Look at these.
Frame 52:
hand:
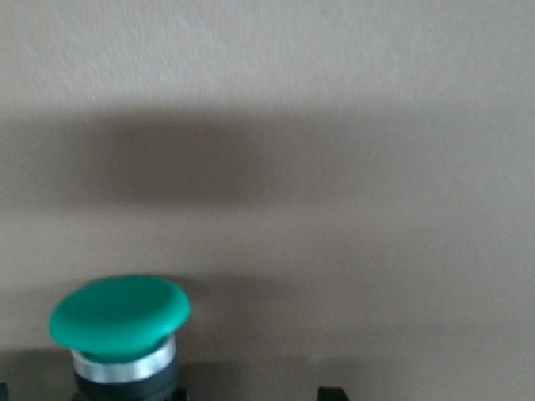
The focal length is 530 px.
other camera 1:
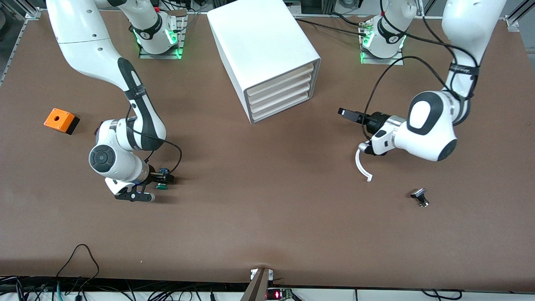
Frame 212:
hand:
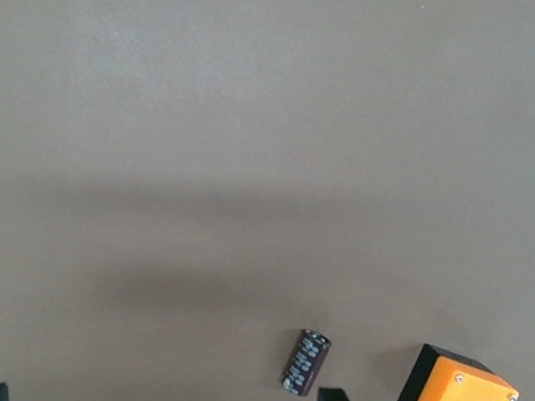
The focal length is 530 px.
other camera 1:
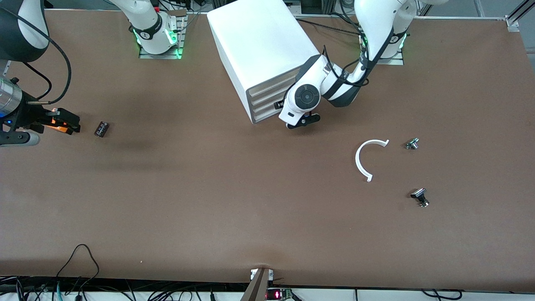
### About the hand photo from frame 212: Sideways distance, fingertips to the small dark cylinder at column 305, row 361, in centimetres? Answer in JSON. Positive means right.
{"right_cm": 11.9}

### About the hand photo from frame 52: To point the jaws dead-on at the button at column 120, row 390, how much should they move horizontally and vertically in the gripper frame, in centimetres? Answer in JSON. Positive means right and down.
{"right_cm": -1.1, "down_cm": -1.4}

